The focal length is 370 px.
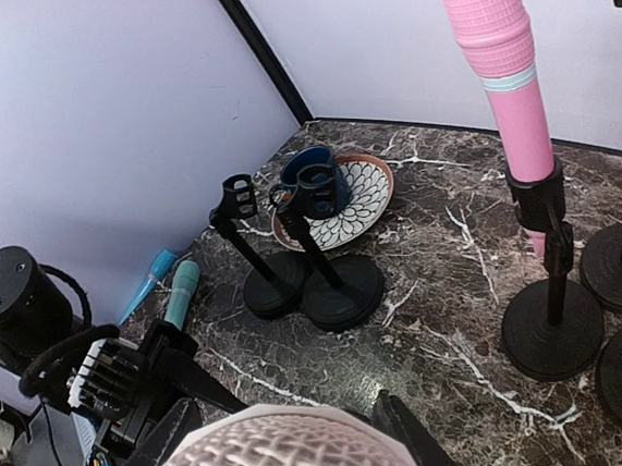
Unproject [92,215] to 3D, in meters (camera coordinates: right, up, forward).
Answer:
(-0.430, 0.034, 0.646)

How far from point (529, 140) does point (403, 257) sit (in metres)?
0.29

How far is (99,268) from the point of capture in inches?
26.74

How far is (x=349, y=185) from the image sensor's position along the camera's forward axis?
594 mm

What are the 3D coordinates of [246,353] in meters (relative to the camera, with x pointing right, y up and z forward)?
(-0.088, -0.168, 0.495)

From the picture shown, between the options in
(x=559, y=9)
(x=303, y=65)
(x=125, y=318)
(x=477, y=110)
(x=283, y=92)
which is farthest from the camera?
(x=283, y=92)

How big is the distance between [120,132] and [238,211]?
1.260 feet

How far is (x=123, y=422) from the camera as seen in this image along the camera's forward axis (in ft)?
0.61

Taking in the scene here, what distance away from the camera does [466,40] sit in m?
0.17

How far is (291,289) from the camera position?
0.51 metres

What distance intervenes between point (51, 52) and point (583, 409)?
91.3 cm

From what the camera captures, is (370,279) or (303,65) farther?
(303,65)

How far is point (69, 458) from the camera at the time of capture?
48.5 cm

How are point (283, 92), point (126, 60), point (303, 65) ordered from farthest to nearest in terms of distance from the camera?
point (283, 92) → point (303, 65) → point (126, 60)

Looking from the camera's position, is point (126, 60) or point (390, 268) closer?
point (390, 268)

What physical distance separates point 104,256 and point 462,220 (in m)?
0.66

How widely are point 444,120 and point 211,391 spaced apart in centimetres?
60.3

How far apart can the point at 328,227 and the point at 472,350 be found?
0.963 feet

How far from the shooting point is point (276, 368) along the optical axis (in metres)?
0.46

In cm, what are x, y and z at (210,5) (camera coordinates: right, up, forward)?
(-21.3, 49.8, 69.1)

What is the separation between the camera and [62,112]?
559 mm

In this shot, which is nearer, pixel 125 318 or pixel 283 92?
pixel 125 318

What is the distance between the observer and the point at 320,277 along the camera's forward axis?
0.51m
